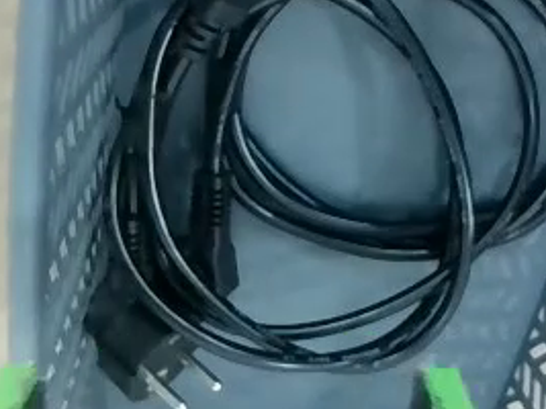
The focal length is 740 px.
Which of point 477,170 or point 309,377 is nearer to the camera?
point 477,170

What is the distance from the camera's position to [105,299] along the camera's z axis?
0.858 feet

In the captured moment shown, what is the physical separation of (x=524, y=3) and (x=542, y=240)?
0.110 meters

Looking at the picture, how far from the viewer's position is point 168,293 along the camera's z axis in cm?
26.3

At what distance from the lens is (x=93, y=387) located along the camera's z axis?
32.4cm

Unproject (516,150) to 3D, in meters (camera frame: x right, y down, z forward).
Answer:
(0.101, -0.022, 0.299)

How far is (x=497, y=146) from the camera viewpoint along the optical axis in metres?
0.298

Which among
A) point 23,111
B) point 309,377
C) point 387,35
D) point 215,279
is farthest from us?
point 309,377

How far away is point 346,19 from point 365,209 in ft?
0.262

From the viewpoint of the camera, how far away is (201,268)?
28.1 centimetres

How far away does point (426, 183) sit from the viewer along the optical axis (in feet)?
0.993

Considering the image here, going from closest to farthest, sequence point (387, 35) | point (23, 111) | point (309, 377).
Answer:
1. point (23, 111)
2. point (387, 35)
3. point (309, 377)

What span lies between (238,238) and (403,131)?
3.16 inches

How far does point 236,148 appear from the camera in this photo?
27.9 cm

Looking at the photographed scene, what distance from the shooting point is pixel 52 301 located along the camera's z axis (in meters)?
0.196

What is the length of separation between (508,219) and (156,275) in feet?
0.465

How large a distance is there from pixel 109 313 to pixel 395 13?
0.146 m

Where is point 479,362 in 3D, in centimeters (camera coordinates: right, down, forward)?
(9.9, 7.7, 34.6)

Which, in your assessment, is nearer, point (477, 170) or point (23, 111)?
point (23, 111)

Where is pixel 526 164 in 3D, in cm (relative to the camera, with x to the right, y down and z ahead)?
(10.2, -1.6, 28.8)

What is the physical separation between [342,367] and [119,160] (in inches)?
4.34

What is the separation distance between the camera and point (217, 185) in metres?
0.276
